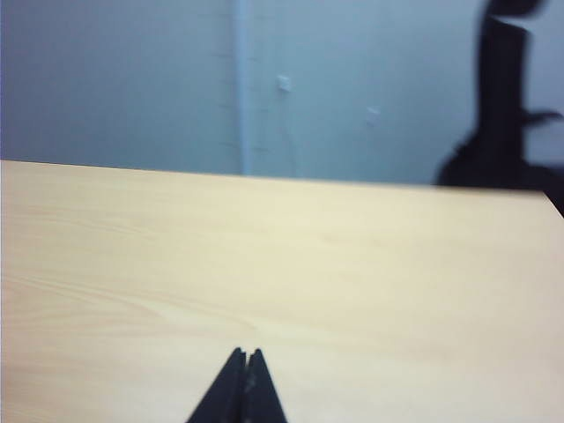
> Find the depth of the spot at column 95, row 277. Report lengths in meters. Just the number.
0.517
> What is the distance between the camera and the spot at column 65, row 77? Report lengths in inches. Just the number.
83.5
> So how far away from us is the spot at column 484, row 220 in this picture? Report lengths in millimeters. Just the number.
624
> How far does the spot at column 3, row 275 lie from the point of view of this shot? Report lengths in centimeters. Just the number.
52.4
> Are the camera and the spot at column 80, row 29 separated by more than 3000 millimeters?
Nope
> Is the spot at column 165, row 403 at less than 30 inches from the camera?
Yep
